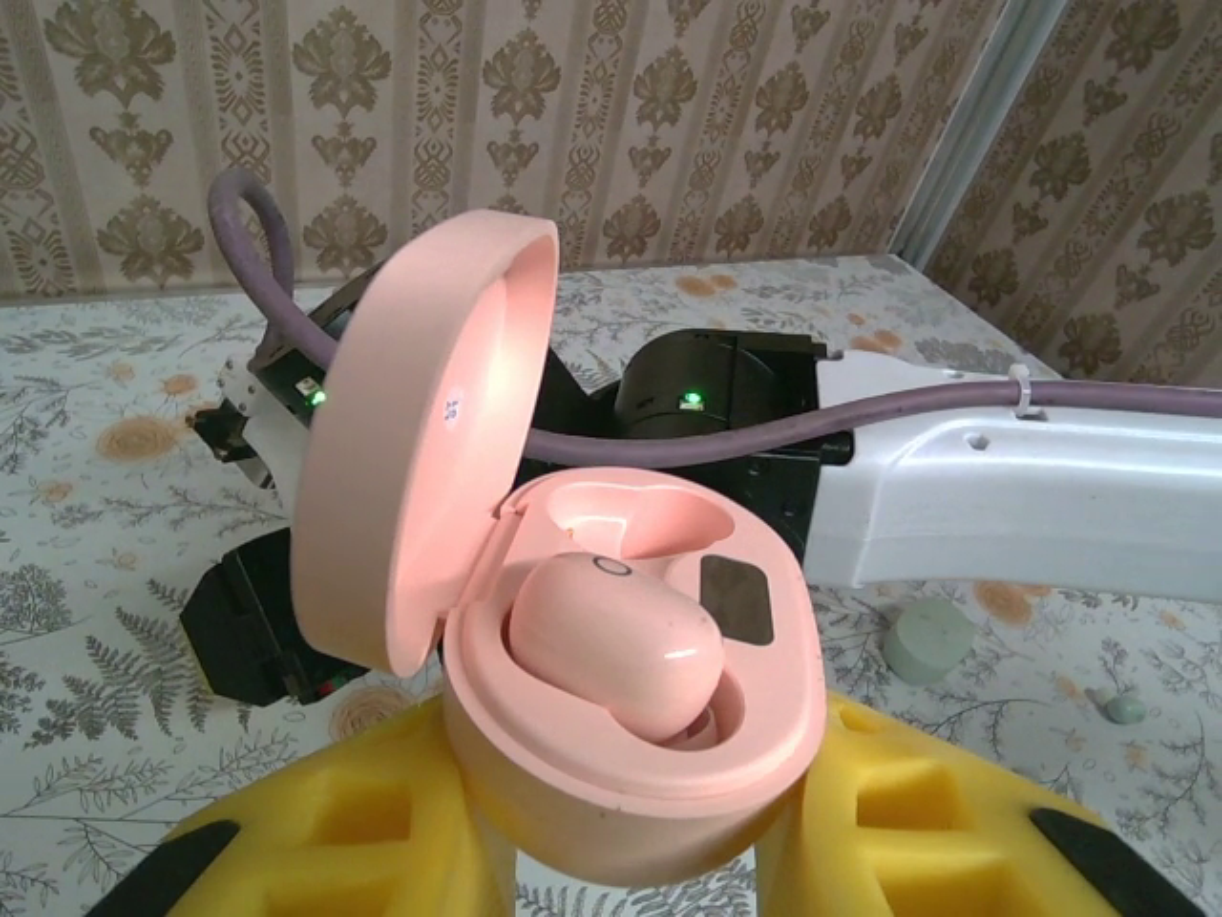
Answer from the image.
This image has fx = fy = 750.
Which direction, left or right in the image, do you nudge the seated earbud @ x=600, y=629 to move it farther from the lid?
=> right
From the camera's perspective, is 'to the left of the lid' a wrong description of where the seated earbud @ x=600, y=629 is?
=> yes
